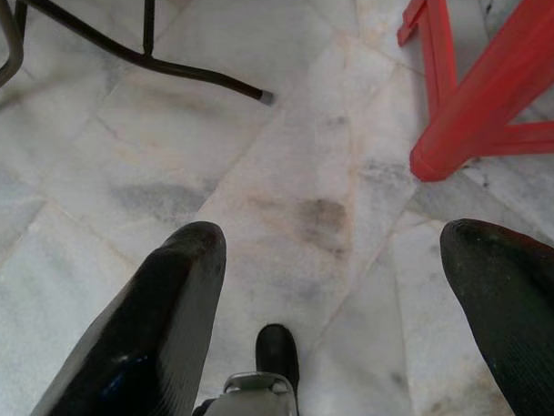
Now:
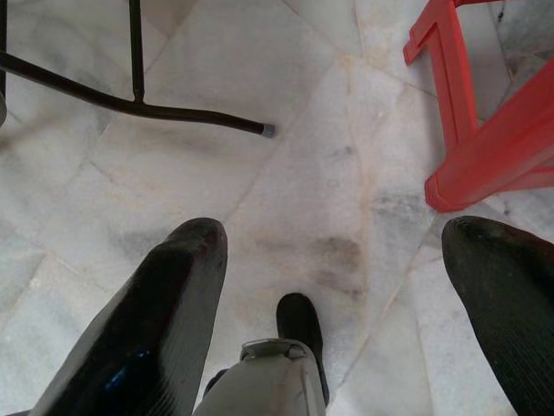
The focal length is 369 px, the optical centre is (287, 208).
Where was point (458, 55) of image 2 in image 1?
[444, 26]
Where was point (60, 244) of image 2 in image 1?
[61, 192]
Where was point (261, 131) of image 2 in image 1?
[260, 97]
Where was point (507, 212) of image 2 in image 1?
[486, 184]
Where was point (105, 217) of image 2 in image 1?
[106, 169]
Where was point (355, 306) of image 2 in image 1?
[337, 263]
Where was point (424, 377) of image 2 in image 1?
[400, 334]
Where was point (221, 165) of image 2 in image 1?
[220, 127]
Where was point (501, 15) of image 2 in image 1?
[489, 6]
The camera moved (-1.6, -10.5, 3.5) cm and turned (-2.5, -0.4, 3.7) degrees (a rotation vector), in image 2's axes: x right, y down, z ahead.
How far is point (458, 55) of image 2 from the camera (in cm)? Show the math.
In image 1: (444, 26)
Lens distortion: small
Without the rotation = (444, 26) rotated by (2.5, 0.4, -3.7) degrees = (438, -5)
Parallax in y = -5 - 55 = -60 px
Pixels from centre = -5 - 208 = -213 px
Depth = (focal length * move down - pixels from centre * move ahead) / parallax = (369 * (-10.5) - (-213) * 3.5) / (-60) = (-3874.5 - (-745.5)) / (-60) = -3129 / (-60) = 52.1 cm
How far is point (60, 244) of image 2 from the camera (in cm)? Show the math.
In image 1: (61, 192)
Lens distortion: small
Without the rotation = (61, 192) rotated by (2.5, 0.4, -3.7) degrees = (63, 190)
Parallax in y = 190 - 244 = -54 px
Pixels from centre = 190 - 208 = -18 px
Depth = (focal length * move down - pixels from centre * move ahead) / parallax = (369 * (-10.5) - (-18) * 3.5) / (-54) = (-3874.5 - (-63)) / (-54) = -3811.5 / (-54) = 70.6 cm
